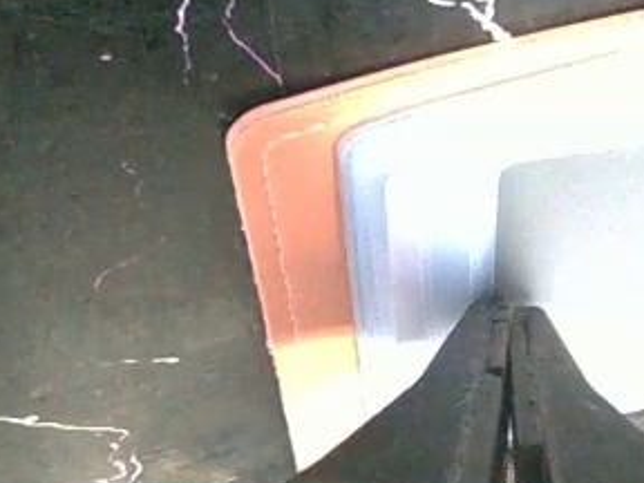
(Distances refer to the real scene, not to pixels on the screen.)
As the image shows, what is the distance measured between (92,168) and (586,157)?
5.8cm

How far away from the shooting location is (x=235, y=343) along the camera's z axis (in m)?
0.15

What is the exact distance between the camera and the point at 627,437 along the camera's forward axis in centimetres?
8.8

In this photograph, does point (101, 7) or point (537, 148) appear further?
point (537, 148)

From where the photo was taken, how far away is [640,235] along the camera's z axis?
0.446 ft

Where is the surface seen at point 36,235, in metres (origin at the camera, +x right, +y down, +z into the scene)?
(-0.031, -0.001, 0.116)

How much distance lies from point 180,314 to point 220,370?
0.068 ft

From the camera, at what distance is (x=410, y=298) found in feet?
0.45

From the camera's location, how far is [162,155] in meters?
0.11

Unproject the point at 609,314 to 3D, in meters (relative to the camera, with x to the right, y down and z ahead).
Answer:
(0.046, 0.012, 0.151)

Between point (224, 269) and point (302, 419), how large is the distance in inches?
1.72

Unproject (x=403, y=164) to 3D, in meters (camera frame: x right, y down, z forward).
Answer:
(0.010, -0.009, 0.115)

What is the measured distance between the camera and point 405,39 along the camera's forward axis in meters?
0.10

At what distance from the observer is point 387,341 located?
0.15m

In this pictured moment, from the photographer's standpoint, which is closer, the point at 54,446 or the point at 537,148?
the point at 537,148

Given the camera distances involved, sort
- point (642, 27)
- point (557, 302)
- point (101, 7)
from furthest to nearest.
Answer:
point (557, 302) > point (642, 27) > point (101, 7)

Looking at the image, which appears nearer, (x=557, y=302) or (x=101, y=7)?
(x=101, y=7)

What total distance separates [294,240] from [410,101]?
0.03 metres

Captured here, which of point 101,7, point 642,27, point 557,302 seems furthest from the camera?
point 557,302

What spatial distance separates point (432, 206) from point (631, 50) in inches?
1.24

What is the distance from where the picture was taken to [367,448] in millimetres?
90

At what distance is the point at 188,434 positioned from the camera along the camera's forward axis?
174 millimetres

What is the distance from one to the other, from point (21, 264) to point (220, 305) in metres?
0.03
